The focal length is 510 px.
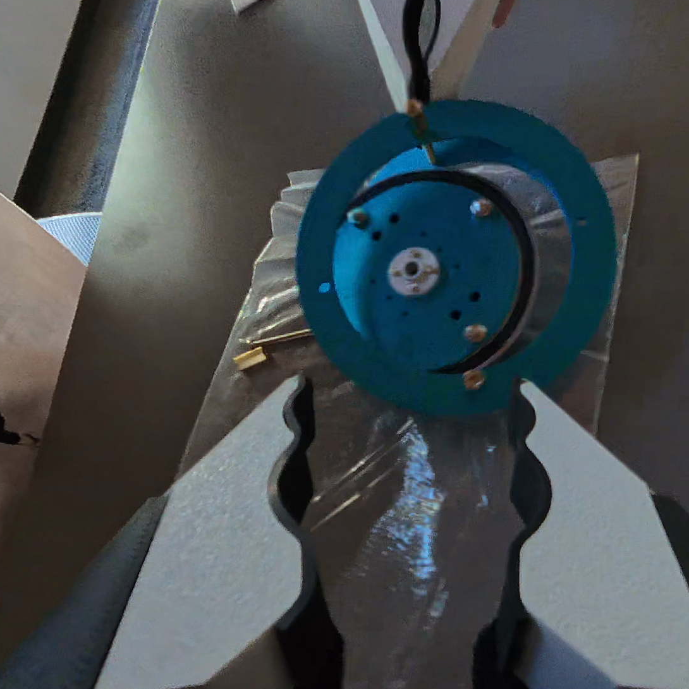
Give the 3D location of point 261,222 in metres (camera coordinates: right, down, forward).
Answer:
(-0.041, -0.062, 0.300)

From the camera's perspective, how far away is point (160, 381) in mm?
272

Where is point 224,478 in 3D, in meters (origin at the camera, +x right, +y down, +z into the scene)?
(-0.022, 0.026, 0.098)

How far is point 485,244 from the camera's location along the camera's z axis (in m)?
0.203

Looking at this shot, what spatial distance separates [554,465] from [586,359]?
11.6 cm

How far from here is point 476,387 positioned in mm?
180

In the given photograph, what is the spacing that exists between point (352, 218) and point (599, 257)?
9.7cm

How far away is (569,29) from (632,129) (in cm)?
7.9

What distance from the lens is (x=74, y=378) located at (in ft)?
0.971

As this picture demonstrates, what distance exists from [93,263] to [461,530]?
27.0cm

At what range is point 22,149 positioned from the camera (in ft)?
6.206

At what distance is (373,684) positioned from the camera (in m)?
0.163

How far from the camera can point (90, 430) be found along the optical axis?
27.4 centimetres

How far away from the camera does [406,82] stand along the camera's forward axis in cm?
21.3

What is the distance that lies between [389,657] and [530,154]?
0.194 meters

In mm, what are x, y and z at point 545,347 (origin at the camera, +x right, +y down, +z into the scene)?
(74, 2, 179)

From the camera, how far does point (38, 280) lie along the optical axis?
0.324 m
